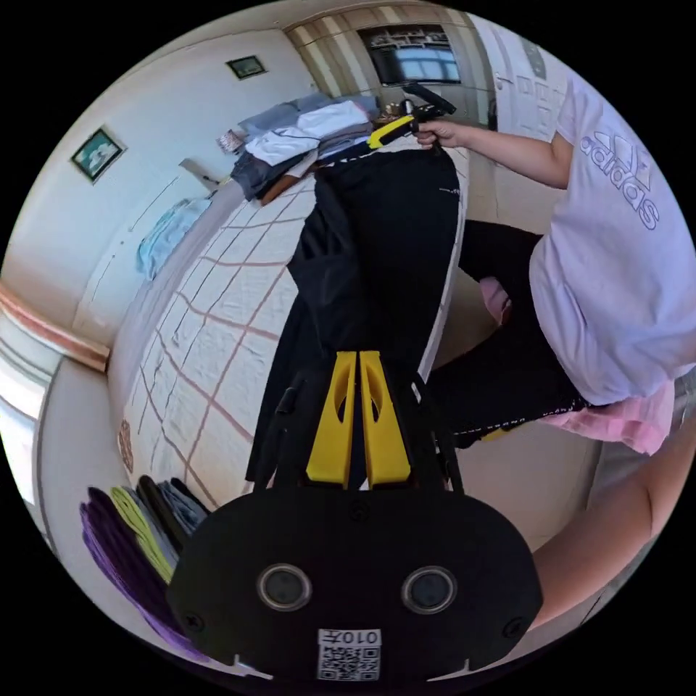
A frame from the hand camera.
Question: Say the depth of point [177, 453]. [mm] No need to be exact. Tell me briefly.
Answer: Estimated at 364 millimetres.

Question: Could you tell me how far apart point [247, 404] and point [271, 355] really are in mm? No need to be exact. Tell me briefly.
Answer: About 102 millimetres.

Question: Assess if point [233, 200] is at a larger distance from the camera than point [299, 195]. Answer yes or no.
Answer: yes

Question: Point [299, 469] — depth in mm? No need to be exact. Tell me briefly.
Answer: 62 millimetres.

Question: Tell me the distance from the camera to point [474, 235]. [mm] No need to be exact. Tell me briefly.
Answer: Estimated at 500 millimetres.

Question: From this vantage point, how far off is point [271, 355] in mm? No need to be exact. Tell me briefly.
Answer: Roughly 360 millimetres.

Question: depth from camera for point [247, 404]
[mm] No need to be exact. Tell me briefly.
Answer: 341 millimetres.

